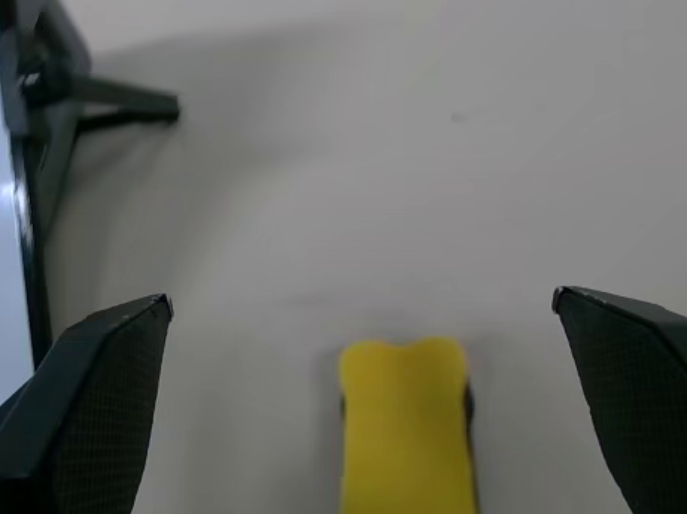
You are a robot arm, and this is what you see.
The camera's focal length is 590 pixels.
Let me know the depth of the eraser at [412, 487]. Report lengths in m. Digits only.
0.150
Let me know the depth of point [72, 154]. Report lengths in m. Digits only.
0.266
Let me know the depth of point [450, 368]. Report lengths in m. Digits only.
0.168
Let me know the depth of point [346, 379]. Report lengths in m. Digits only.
0.170
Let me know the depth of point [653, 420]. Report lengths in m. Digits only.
0.078
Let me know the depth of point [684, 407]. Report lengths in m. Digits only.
0.072
